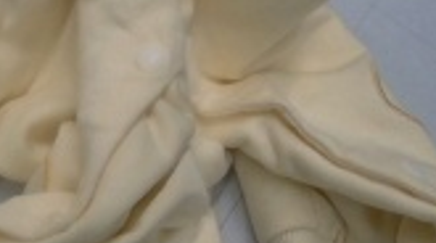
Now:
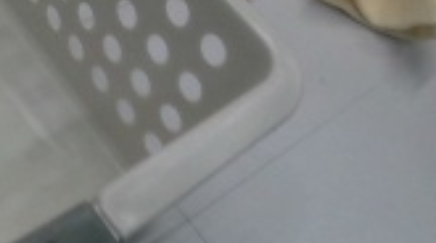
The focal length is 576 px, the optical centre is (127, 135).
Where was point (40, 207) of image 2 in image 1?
out of view
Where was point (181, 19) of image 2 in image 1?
out of view
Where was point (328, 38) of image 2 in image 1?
out of view
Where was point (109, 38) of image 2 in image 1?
out of view
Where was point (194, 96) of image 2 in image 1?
out of view
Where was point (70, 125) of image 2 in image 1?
out of view
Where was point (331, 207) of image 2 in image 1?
out of view
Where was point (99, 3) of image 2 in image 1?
out of view
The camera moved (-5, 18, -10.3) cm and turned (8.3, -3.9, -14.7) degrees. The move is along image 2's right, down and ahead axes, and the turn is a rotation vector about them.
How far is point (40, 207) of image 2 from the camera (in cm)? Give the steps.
In image 1: out of view, so can't triangulate
Estimated depth ~ 19.1 cm
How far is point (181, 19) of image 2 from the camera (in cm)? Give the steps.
In image 1: out of view, so can't triangulate
Estimated depth ~ 15.4 cm
